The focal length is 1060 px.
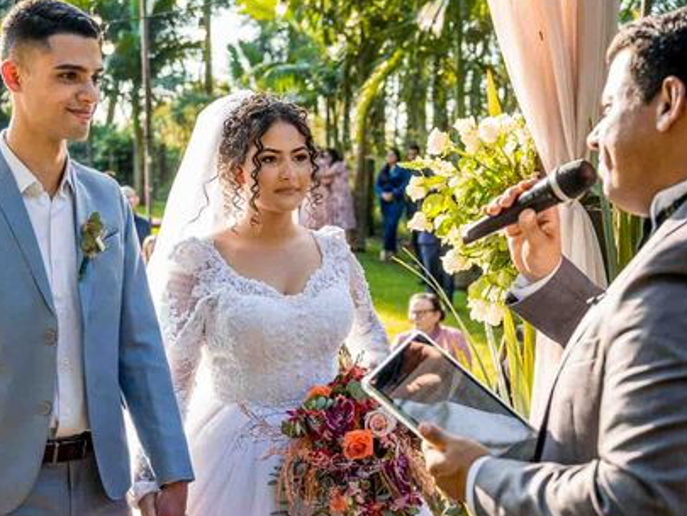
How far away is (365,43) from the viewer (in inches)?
644

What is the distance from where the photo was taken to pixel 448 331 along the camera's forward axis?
735cm

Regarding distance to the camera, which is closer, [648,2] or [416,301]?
[648,2]

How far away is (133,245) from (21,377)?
0.54 meters

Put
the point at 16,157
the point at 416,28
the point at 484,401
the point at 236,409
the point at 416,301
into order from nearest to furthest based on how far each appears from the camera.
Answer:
the point at 484,401 → the point at 16,157 → the point at 236,409 → the point at 416,301 → the point at 416,28

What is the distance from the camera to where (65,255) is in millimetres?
2787

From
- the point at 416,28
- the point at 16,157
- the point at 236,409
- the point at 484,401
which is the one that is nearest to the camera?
the point at 484,401

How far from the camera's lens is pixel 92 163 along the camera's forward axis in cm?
2674

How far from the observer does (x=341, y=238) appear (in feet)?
13.0

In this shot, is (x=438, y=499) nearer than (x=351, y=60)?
Yes

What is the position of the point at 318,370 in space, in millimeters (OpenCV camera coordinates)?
(-87, 386, 3631)

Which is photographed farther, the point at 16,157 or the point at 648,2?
the point at 648,2

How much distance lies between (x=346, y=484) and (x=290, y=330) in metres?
0.63

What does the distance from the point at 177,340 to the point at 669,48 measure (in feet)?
7.40

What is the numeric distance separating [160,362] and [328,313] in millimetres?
848

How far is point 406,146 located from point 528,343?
51.7 feet

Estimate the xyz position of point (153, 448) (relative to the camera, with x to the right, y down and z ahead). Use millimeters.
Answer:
(-520, 522, 2887)

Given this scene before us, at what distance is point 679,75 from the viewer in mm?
1633

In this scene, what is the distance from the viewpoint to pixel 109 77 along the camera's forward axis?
80.9ft

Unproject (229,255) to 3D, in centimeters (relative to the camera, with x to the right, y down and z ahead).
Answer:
(-40, -1, 370)

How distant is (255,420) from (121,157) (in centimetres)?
2581

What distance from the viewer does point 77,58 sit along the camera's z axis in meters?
2.73

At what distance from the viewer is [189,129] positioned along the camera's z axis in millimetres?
26075
